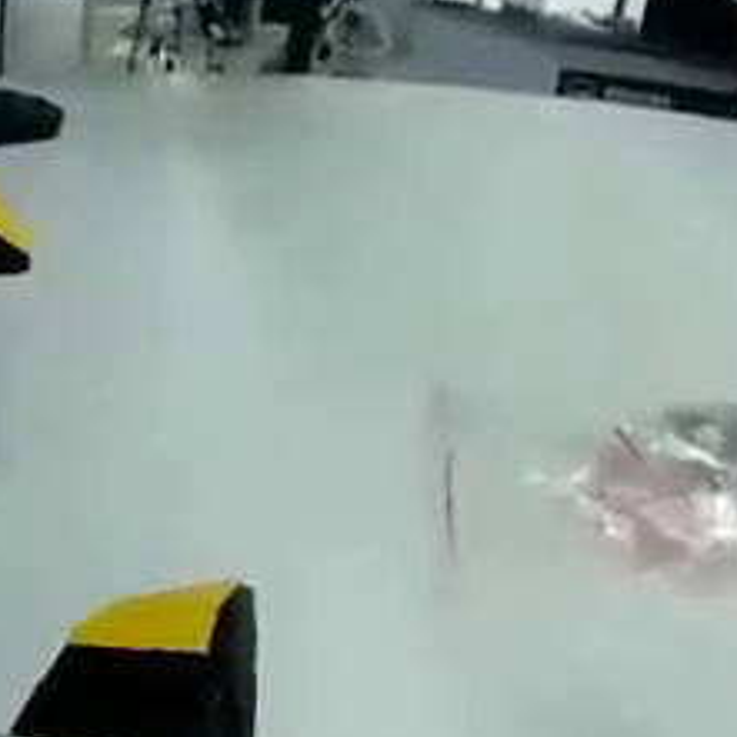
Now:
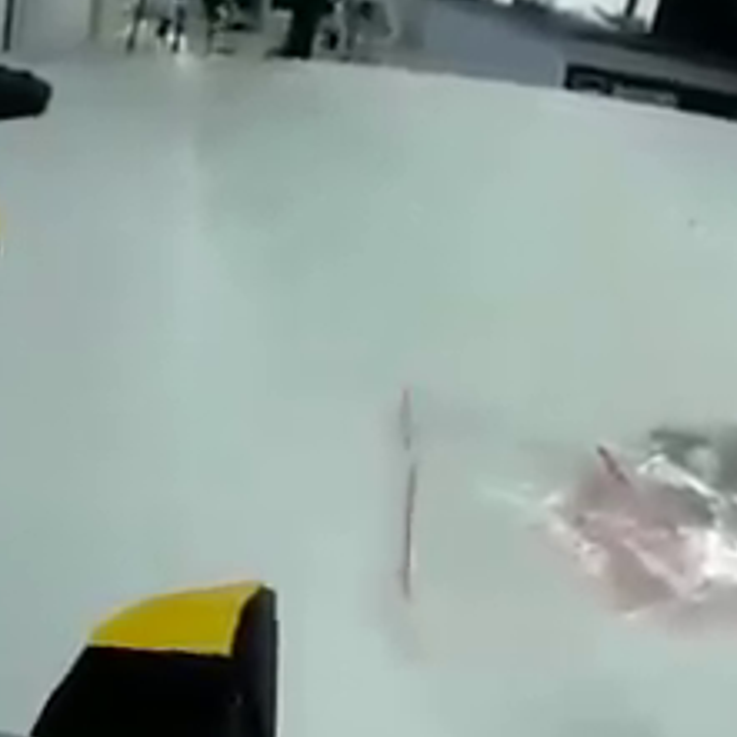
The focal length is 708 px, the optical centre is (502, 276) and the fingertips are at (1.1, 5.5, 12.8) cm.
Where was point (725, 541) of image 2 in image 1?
[732, 506]
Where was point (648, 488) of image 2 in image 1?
[661, 463]
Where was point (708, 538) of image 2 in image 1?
[717, 504]
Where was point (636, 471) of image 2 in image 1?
[650, 448]
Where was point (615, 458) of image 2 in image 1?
[630, 437]
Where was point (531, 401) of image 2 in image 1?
[539, 398]
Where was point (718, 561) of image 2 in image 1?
[727, 524]
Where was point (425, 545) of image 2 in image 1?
[463, 520]
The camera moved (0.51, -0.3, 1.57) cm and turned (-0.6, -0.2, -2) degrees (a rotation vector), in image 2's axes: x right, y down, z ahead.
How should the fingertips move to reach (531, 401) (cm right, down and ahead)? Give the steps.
Same point in image 1: (539, 398)
Lens distortion: small
With the camera's turn undone = (539, 398) rotated by (0.6, 0.2, 2) degrees = (537, 392)
Parallax in y = 392 - 401 = -9 px, too small to triangulate
Estimated depth ≈ 25.3 cm
Right of the camera = (x - centre x) · depth / focal length = (531 - 502) · 25.3 / 708 = 1.0 cm
Down from the camera = (y - centre y) · depth / focal length = (401 - 276) · 25.3 / 708 = 4.5 cm
Offset = (right, down, depth) - fingertips = (1.0, 4.5, 25.3) - (1.1, 5.5, 12.8) = (-0.1, -1.0, 12.5) cm
Would the fingertips close on that exact spot? no
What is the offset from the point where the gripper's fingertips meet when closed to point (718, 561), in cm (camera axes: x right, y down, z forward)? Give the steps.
Same point in image 1: (727, 524)
Lens distortion: too large to triangulate
Estimated depth ≈ 17.6 cm
Right of the camera ≈ 5.9 cm
Down from the camera ≈ 7.8 cm
Offset = (right, down, depth) - fingertips = (5.9, 7.8, 17.6) - (1.1, 5.5, 12.8) = (4.8, 2.3, 4.8) cm
Would the fingertips close on that exact spot? no
